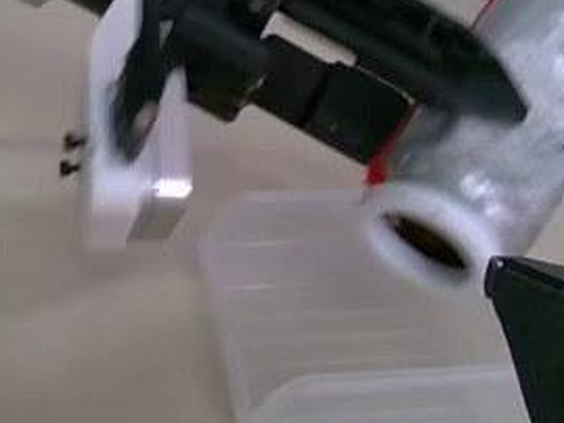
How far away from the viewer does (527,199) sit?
253mm

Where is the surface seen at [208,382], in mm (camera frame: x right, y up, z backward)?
(-29, -65, -318)

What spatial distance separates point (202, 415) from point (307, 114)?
116 millimetres

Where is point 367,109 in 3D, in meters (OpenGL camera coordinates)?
(0.026, 0.033, -0.274)

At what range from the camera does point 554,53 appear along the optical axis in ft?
0.863

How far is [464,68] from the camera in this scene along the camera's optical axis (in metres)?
0.246

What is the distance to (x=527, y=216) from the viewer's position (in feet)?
0.833

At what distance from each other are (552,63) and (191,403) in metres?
0.168

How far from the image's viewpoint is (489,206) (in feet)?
0.812

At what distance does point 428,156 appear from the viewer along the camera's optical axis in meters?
0.251

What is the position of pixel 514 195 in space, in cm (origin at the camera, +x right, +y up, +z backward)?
(6.5, 0.5, -25.1)

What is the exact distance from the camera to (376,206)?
257 mm

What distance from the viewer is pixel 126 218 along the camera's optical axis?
0.727 ft

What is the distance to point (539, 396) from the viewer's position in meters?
0.098

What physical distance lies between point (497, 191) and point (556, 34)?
0.054m
